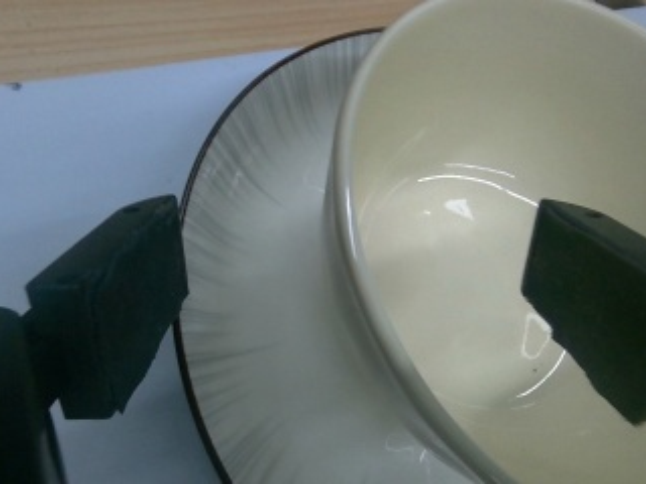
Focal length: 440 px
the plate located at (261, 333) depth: 12.4 cm
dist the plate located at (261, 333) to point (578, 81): 11.5 cm
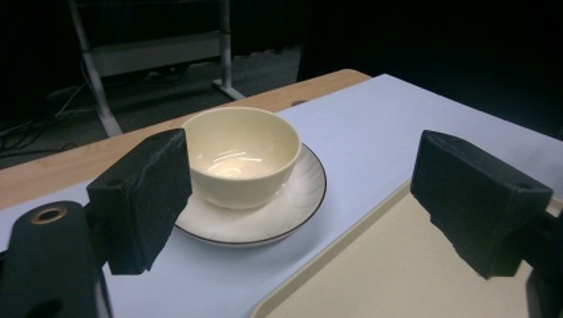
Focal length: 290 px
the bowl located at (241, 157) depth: 35.1 cm
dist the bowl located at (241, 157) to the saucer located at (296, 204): 9.5 cm
